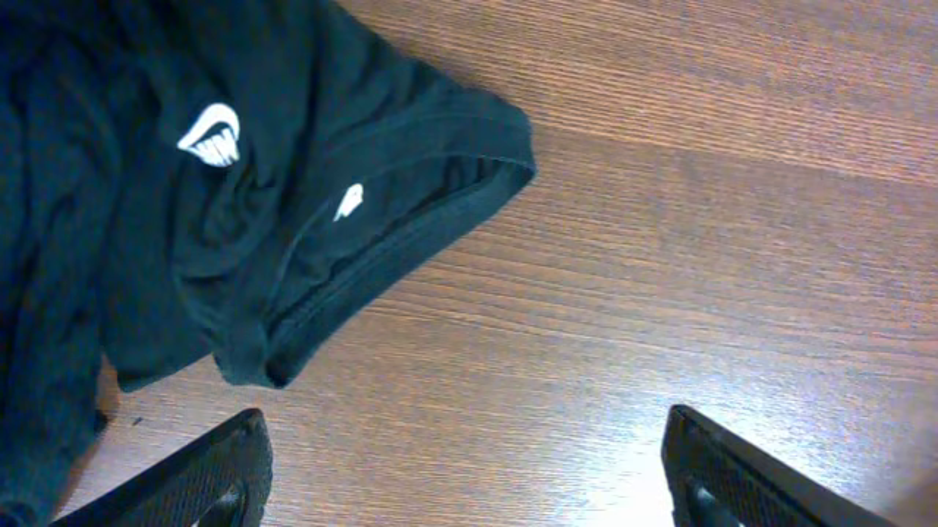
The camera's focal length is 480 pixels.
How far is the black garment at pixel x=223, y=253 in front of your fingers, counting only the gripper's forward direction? The black garment at pixel x=223, y=253 is 11.9 cm ahead.
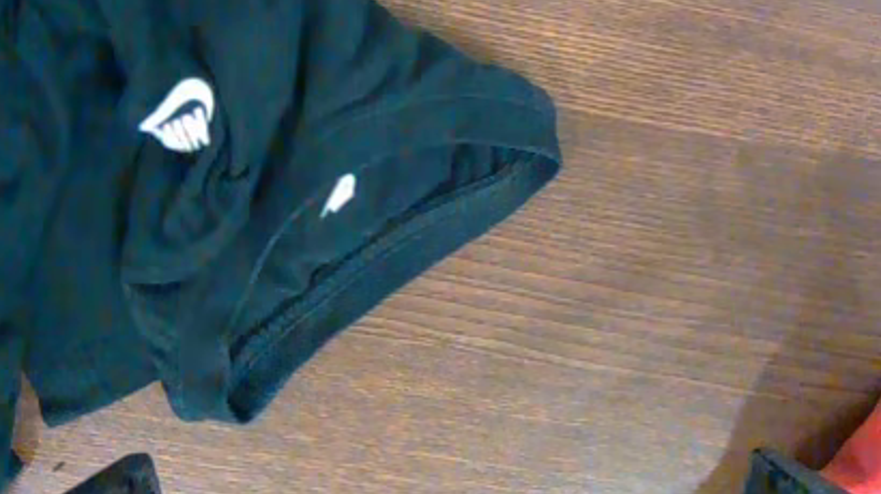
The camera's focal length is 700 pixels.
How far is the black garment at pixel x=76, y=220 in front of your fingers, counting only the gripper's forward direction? The black garment at pixel x=76, y=220 is 17.1 cm ahead.
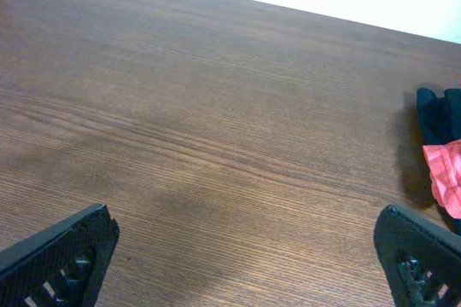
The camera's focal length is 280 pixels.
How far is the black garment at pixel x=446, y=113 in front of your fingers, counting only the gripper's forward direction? The black garment at pixel x=446, y=113 is 25.0 cm ahead.
